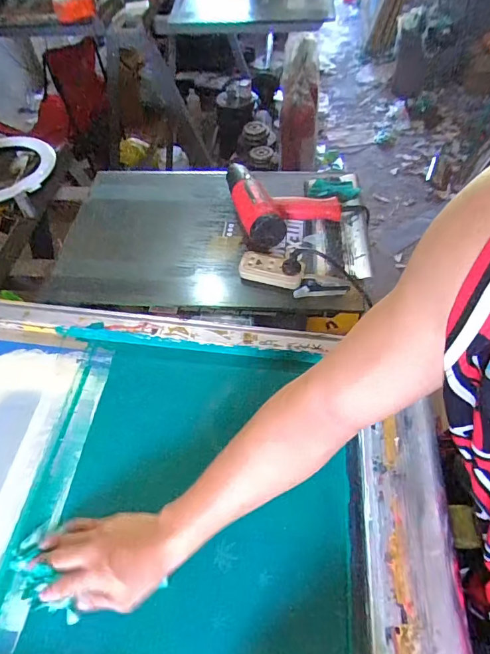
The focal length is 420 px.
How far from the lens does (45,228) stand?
3.048 feet

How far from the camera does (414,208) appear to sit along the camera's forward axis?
2.480 m

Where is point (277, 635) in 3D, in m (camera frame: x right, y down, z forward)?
(0.036, 0.347, 0.475)

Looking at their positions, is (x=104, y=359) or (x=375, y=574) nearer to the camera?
(x=375, y=574)

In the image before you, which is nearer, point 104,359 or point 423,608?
point 423,608

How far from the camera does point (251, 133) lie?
2095 mm

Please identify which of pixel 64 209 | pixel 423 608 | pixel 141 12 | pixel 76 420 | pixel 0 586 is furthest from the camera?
pixel 141 12

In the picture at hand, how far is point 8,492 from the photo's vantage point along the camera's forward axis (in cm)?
54.2

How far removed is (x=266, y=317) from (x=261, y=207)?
21.6 centimetres

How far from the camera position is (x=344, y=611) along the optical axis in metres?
0.491

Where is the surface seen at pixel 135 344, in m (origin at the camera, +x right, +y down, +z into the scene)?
(-0.172, 0.028, 0.663)

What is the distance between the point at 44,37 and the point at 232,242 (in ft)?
6.445

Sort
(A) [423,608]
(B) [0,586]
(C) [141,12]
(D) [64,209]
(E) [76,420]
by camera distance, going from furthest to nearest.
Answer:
(C) [141,12], (D) [64,209], (E) [76,420], (B) [0,586], (A) [423,608]

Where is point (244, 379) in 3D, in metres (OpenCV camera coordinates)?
(-0.002, 0.080, 0.644)

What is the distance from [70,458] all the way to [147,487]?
11.0 cm

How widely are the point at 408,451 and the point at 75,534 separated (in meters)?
0.407

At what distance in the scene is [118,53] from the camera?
1.919m

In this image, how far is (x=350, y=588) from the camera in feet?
1.652

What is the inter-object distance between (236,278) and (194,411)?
0.926ft

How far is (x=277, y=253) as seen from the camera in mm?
834

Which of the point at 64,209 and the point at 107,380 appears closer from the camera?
the point at 107,380

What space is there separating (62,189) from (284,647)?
97.0 cm

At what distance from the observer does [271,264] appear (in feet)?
2.557
